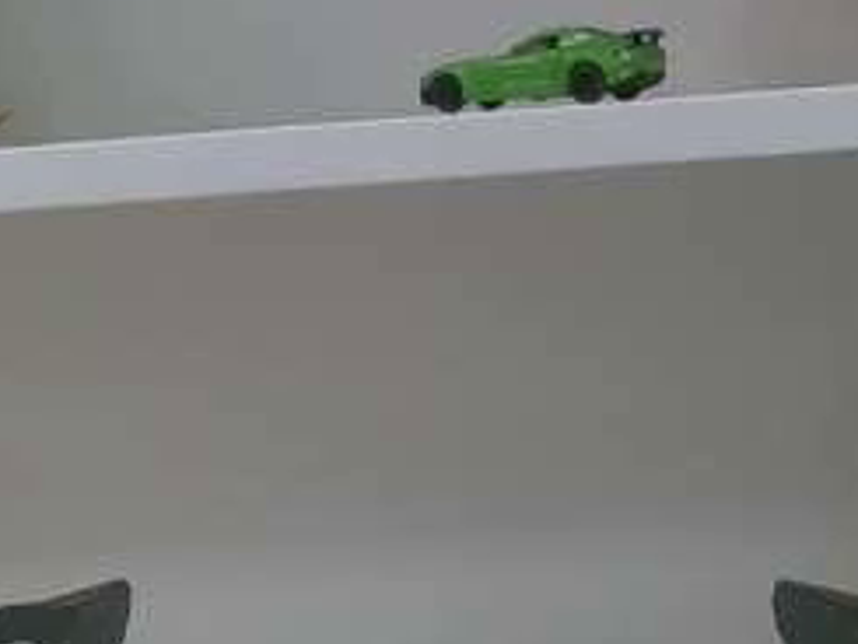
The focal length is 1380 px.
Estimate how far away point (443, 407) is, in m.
0.647
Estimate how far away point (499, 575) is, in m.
0.657
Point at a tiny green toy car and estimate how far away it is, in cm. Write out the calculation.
Position in the image: (583, 64)
Edge pixels: (423, 77), (668, 59)
Apparent size = √((668 - 423)² + (77 - 59)²) = 246 px
Physical size ≈ 8.0 cm
Depth = focal length × physical size / apparent size = 1380 × 8.0 / 246 = 44.9 cm
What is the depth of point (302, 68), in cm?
62.8
